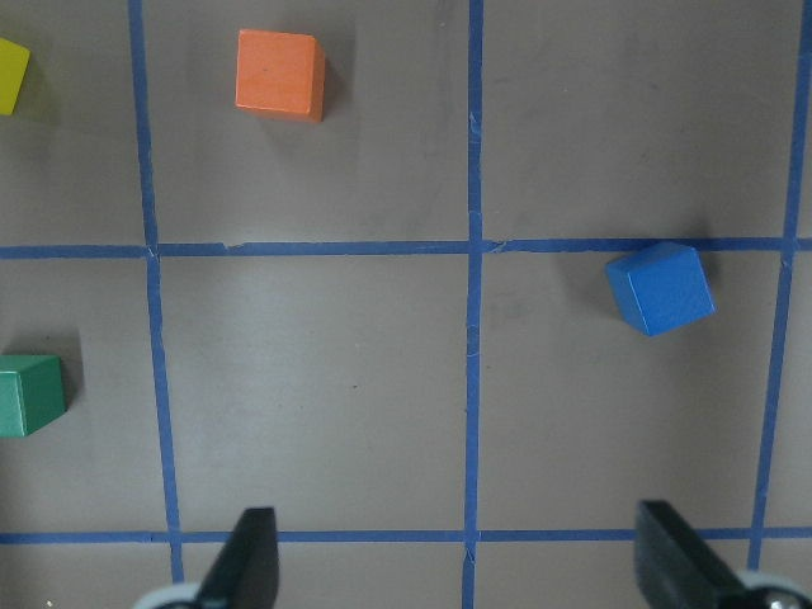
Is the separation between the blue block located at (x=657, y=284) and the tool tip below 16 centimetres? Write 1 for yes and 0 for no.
0
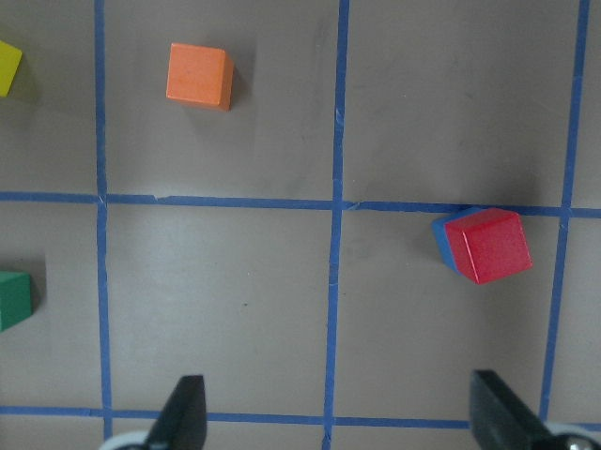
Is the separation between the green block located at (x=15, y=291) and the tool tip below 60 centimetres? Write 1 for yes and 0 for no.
1
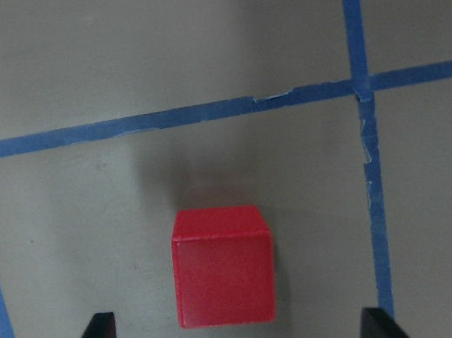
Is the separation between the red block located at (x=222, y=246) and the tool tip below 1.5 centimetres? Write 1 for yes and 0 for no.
0
